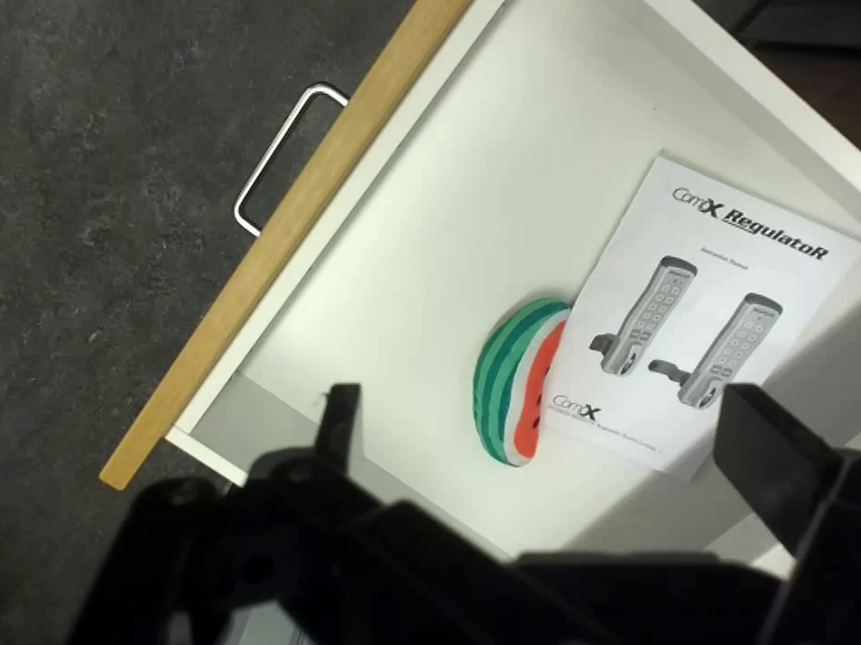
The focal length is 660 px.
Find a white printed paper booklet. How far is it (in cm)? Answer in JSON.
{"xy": [692, 321], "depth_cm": 46.1}
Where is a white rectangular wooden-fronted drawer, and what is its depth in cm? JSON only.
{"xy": [416, 239], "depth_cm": 46.6}
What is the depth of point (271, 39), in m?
1.15
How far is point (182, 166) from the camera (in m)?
1.28
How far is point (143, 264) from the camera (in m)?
1.38
